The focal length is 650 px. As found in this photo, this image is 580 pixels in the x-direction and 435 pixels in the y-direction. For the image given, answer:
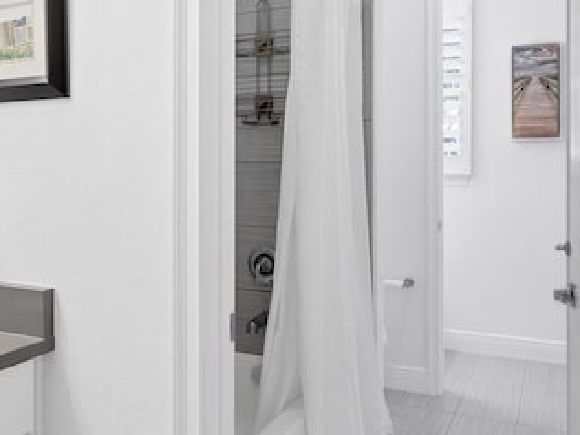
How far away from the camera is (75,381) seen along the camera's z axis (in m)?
1.39

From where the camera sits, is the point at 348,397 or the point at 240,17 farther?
the point at 240,17

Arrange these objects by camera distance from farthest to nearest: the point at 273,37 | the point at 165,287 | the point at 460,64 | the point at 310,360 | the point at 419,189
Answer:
1. the point at 460,64
2. the point at 419,189
3. the point at 273,37
4. the point at 310,360
5. the point at 165,287

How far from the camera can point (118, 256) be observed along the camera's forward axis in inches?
52.3

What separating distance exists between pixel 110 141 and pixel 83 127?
78 millimetres

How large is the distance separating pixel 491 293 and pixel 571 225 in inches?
105

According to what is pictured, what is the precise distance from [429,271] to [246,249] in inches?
48.9

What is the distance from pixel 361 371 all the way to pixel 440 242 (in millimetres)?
1366

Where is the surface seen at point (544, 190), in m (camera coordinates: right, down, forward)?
(1.52, -0.17, 4.12)

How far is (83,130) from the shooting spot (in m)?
1.34

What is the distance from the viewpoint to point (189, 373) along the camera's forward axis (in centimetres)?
129

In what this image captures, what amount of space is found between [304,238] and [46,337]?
36.3 inches

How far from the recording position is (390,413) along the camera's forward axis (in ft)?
10.7

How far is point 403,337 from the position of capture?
142 inches

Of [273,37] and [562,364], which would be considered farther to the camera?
[562,364]

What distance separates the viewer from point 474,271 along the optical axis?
4333mm

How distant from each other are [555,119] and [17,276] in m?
3.50

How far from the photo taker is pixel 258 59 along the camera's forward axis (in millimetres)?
2679

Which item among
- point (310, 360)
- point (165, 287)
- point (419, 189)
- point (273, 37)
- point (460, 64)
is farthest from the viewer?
point (460, 64)

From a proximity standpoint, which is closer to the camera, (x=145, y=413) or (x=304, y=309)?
(x=145, y=413)

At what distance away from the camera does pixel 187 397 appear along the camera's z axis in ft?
4.26

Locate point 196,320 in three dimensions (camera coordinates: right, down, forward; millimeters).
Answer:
(-186, 201, 1274)

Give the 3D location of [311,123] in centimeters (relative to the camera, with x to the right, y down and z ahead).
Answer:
(7, -30, 207)
